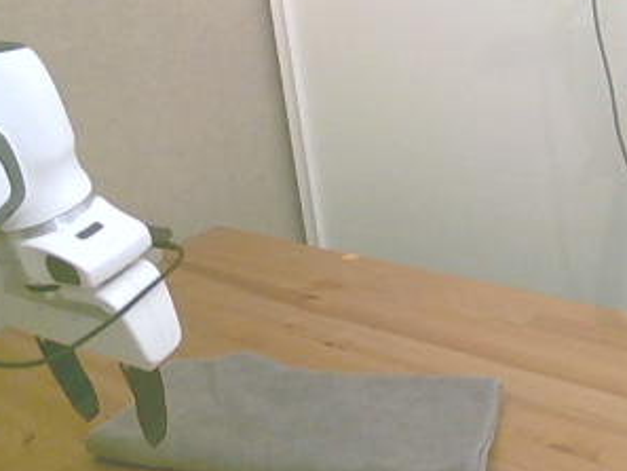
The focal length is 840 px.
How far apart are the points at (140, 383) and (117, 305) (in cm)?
9.6
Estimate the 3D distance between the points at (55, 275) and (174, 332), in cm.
9.6
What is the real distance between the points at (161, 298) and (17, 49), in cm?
20.8
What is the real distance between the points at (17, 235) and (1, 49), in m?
0.135
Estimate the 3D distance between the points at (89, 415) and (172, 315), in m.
0.185
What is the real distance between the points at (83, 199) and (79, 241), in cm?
3.5
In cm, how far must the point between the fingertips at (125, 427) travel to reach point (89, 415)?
4.1
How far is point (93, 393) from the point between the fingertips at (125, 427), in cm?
4.6
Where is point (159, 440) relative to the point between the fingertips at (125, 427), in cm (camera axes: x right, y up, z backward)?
3.6, 0.0, 3.1
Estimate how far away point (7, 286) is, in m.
0.705
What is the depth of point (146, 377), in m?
0.664
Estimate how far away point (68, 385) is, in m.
0.727
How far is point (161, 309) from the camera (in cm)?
62.3
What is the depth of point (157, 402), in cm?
68.1
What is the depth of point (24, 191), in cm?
57.7
